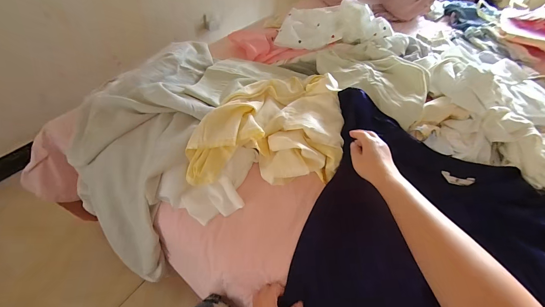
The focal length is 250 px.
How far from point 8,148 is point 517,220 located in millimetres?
1207

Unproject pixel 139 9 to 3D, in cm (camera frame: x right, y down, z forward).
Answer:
(-46.1, -49.8, 87.6)

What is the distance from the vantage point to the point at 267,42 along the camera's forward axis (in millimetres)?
698

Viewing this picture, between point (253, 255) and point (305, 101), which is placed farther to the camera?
point (305, 101)

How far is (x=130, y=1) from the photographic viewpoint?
0.85 m

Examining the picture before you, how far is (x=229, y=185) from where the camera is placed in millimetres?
497

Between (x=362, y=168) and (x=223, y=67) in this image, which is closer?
(x=362, y=168)

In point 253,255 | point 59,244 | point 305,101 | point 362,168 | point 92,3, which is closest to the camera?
point 362,168

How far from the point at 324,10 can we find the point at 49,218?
36.03 inches

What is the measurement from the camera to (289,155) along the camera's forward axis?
0.51m

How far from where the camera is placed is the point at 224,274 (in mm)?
462

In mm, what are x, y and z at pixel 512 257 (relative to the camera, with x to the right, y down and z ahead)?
(450, 195, 475)

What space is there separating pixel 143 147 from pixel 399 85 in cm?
58.2

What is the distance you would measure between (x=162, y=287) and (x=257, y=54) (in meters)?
0.73

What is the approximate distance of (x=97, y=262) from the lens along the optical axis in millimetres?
731

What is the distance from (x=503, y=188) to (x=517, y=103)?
288 mm

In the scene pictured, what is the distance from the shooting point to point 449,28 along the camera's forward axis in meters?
0.94

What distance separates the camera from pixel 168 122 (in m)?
0.49

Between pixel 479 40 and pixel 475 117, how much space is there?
558mm

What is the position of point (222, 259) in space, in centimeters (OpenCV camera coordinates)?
(-9.3, 19.5, 46.9)

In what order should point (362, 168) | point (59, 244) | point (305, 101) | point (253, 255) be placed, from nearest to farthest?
1. point (362, 168)
2. point (253, 255)
3. point (305, 101)
4. point (59, 244)

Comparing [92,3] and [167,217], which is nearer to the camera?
[167,217]

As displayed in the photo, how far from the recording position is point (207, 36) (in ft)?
3.74
